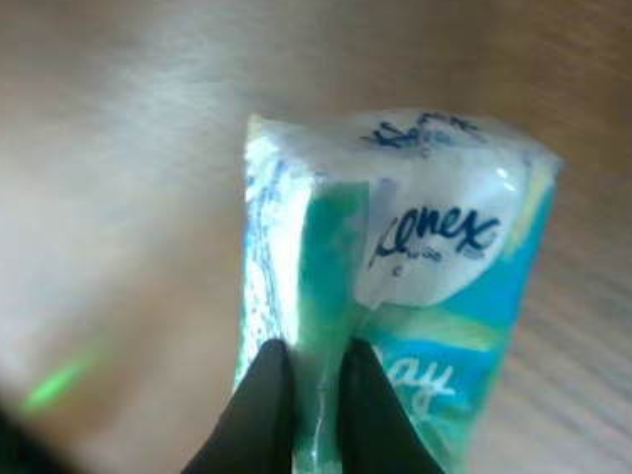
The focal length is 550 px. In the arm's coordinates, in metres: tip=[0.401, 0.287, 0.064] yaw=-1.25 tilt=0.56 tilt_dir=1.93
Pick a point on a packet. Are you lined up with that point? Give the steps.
Packet: pixel (400, 196)
Going straight down, the gripper lands at: (447, 205)
Gap right in the image ≈ 0.012 m, after correcting for the viewing angle (in raw pixels, the point is left of the landing spot)
Gap up in the image ≈ 0.036 m
Image right, in the arm's axes = (cos(yaw), sin(yaw)) = (cos(-1.25), sin(-1.25)) = (0.315, -0.949)
Image up, in the arm's axes = (-sin(yaw), cos(yaw)) = (0.949, 0.315)
Move = gap right × image right + gap up × image up = 0.012 × (0.315, -0.949) + 0.036 × (0.949, 0.315) = (0.038, 0.000) m
New position = tip + move = (0.401, 0.287) + (0.038, 0.000) = (0.439, 0.287) m
Length of the move = √(0.038² + 0.000²) = 0.038 m
Lined up (within 0.02 m)? 0.038 ≥ 0.02, so no
